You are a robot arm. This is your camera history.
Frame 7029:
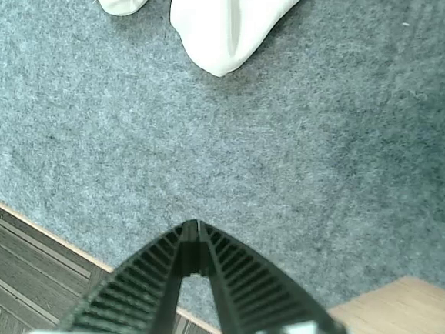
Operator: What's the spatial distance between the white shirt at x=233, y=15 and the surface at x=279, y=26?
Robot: It comes to 32 millimeters.
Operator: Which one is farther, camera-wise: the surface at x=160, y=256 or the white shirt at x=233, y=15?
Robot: Farther: the white shirt at x=233, y=15
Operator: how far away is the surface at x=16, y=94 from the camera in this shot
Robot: Around 296 millimeters.
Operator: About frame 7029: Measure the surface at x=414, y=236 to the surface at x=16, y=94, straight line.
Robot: Roughly 316 millimeters.
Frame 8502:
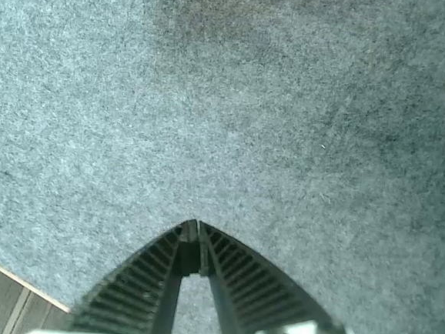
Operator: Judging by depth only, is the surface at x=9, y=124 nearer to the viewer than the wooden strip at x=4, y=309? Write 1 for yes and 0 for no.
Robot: 1
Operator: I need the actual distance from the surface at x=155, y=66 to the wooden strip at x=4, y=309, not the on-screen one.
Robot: It comes to 1092 millimeters.
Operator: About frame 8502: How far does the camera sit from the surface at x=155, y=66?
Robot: Maybe 271 millimeters.
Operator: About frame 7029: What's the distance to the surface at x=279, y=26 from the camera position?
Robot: I'd say 212 millimeters.
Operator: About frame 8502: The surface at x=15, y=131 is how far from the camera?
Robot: Maybe 292 millimeters.
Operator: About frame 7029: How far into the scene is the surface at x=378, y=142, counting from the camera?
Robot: 197 millimeters.
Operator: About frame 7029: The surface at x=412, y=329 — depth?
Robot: Roughly 203 millimeters from the viewpoint.
